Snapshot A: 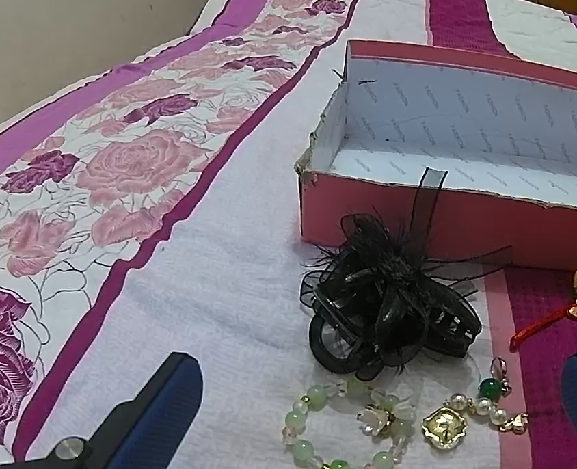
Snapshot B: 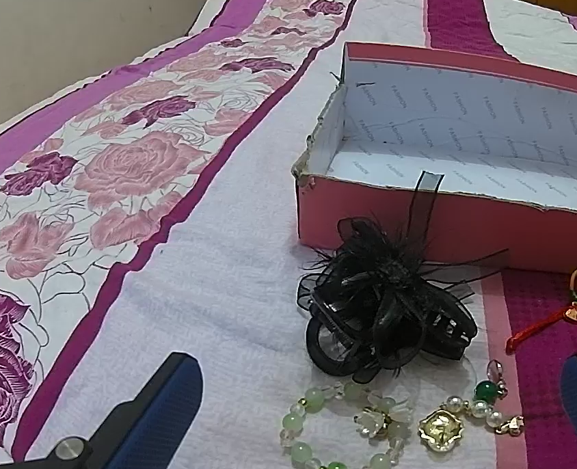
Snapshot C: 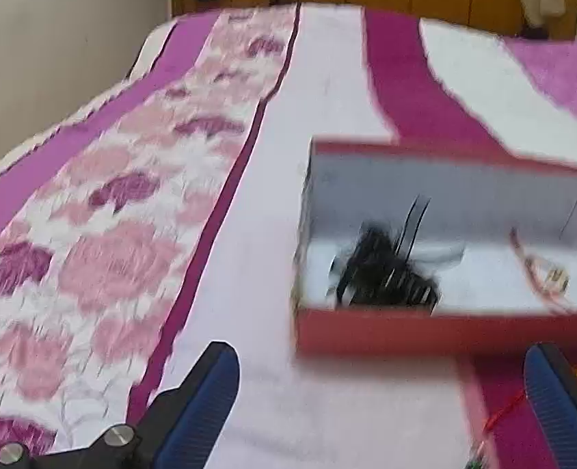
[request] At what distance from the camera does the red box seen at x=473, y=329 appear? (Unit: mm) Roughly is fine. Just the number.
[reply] 232
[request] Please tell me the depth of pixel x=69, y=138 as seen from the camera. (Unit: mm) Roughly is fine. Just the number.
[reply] 634
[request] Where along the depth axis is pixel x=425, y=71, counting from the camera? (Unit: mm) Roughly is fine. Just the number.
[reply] 977
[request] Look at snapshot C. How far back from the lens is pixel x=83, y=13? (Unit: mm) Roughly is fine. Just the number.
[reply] 1845
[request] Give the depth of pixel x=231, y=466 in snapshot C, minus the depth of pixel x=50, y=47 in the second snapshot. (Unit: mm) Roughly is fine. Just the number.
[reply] -1248
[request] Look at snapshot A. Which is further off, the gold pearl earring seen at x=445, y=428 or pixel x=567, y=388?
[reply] gold pearl earring seen at x=445, y=428
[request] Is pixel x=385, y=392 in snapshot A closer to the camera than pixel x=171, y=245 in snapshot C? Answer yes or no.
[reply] yes
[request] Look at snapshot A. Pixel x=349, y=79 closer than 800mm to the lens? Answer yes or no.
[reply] yes
